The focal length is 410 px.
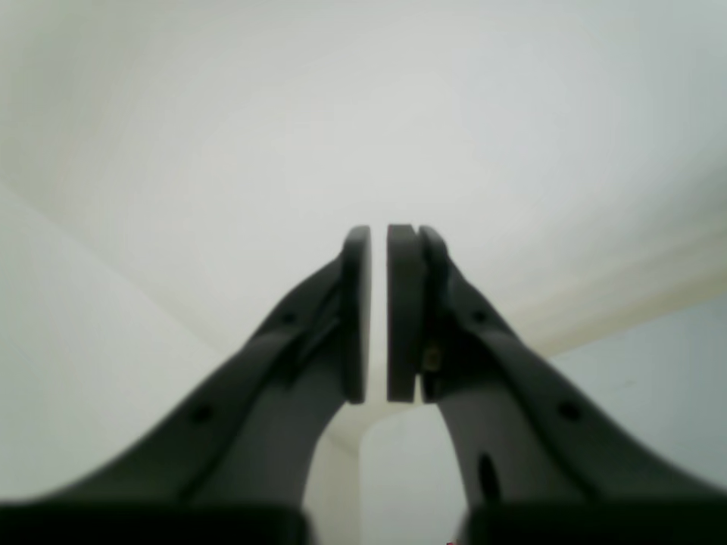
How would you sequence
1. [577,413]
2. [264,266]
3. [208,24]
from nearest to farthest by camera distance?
1. [577,413]
2. [208,24]
3. [264,266]

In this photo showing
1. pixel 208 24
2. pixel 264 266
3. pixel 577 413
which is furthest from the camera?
pixel 264 266

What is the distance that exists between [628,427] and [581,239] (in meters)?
0.27

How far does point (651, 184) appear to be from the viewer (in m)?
0.54

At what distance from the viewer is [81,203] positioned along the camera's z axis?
0.55 m

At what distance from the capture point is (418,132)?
49.0cm

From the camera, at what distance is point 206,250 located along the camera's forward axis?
1.944ft

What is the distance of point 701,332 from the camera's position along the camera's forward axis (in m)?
0.54

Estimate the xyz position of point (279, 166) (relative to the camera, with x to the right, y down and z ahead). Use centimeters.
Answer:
(-10.2, -13.0, 51.8)

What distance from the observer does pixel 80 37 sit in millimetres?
442

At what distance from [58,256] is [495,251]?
588 millimetres

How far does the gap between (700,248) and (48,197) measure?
909mm

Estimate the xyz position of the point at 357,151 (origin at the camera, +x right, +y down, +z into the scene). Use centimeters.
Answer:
(-0.7, -14.8, 50.5)

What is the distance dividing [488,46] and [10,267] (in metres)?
0.59

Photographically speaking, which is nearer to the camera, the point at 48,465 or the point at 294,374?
the point at 294,374

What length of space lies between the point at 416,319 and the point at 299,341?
29 millimetres

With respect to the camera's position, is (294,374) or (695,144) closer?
(294,374)

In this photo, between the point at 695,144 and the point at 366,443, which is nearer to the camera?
the point at 695,144

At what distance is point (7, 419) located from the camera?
1.471ft

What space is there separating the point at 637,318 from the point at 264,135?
605mm

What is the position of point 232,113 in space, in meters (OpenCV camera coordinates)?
(-0.148, -0.181, 0.481)

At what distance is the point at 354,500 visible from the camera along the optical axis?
2.303 ft

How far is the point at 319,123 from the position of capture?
0.49 m
